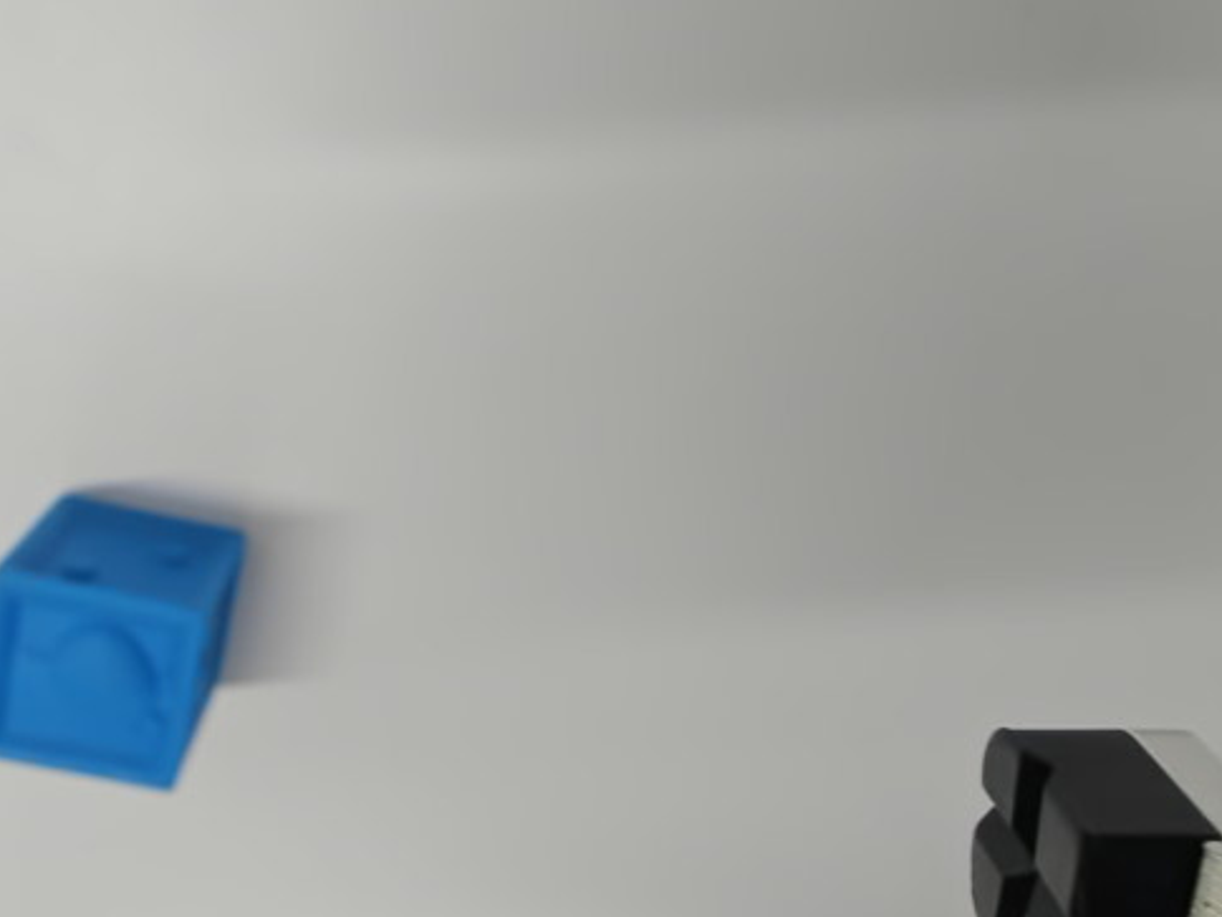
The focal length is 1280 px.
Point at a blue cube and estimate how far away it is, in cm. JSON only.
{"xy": [112, 602], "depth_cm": 32.4}
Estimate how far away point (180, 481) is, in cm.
36.7
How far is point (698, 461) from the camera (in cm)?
36.6
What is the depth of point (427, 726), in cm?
39.3
